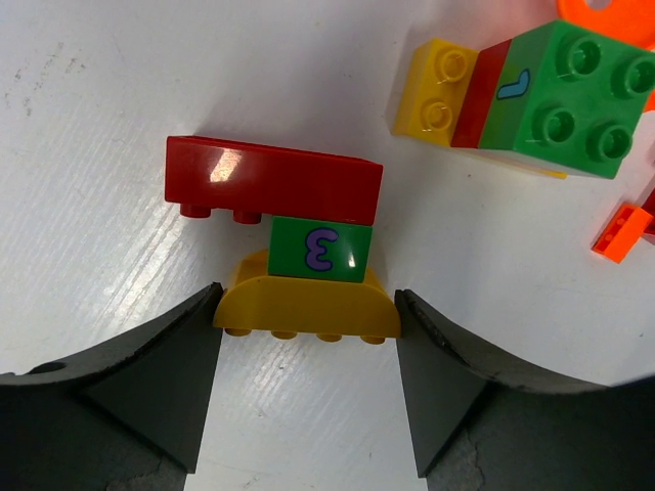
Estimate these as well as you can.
Is it the case that the red brick at 274,179 is closer to the camera than the spot at 379,425? Write 1 for yes and 0 for no.
Answer: 1
Which of the spot at 445,347 and the yellow curved brick at 308,316 is the camera farther from?
Answer: yellow curved brick at 308,316
Which is closer to where the photo was taken from, the spot at 266,168 or the spot at 228,374?
Answer: spot at 266,168
From where this photo was taken, how far away is the spot at 453,234? [centimeters] Number only.
Answer: 16.5
Which one is less deep in the scene, the spot at 160,15 or the spot at 159,297?
Answer: spot at 160,15
how far between the yellow curved brick at 308,316 and the red brick at 274,179
[centimeters] Number only.
Answer: 4.3
Let me check the distance from the spot at 159,297 to the spot at 228,374. [centimeters] Number only.
Answer: 4.4
